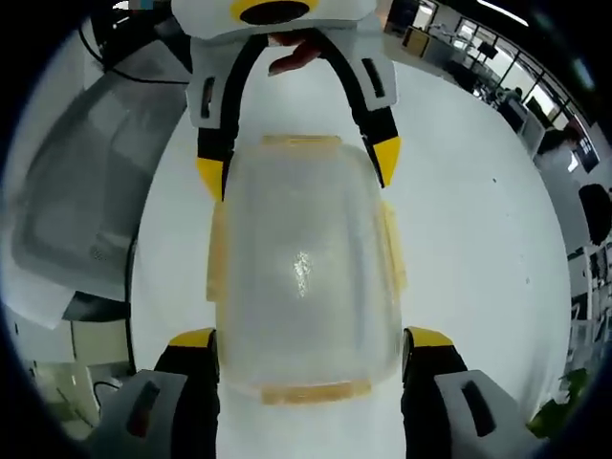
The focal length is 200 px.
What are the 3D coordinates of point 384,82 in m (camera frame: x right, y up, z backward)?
(0.042, 0.085, -0.083)

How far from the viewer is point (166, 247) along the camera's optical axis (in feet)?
0.59

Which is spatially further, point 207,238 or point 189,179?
point 189,179

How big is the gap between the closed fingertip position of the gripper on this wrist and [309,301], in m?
0.02

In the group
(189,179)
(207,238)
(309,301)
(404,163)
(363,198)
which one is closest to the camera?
(309,301)

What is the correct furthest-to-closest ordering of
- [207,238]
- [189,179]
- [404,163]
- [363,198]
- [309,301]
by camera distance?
[404,163]
[189,179]
[207,238]
[363,198]
[309,301]

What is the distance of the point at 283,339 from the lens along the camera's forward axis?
125 mm

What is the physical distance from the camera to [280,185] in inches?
6.28

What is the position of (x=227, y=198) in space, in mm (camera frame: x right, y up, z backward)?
(-67, 30, -154)

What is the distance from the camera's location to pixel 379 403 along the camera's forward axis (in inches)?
5.64

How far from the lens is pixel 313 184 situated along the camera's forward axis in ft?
0.53

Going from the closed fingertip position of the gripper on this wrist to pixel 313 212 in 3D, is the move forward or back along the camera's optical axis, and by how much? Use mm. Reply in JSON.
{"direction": "forward", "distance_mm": 30}

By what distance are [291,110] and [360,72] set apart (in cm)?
22.0

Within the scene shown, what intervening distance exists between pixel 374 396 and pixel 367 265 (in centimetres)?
14.0

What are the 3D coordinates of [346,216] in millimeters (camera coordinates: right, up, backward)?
(30, 15, -159)

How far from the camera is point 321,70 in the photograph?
334 mm

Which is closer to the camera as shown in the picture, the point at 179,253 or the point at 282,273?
the point at 282,273

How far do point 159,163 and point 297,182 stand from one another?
22.1 centimetres

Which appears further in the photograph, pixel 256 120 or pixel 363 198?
pixel 256 120

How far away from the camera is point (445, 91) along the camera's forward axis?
402 mm

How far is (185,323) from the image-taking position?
15.8 cm

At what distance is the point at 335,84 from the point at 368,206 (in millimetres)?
304

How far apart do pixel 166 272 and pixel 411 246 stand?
0.27 m

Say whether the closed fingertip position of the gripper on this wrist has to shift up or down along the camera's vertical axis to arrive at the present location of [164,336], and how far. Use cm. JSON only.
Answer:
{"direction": "down", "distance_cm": 4.8}

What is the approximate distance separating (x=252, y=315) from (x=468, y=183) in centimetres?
35.7

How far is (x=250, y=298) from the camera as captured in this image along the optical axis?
0.440ft

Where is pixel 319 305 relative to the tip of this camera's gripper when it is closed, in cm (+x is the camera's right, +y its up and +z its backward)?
(-0.4, 0.6, -0.8)
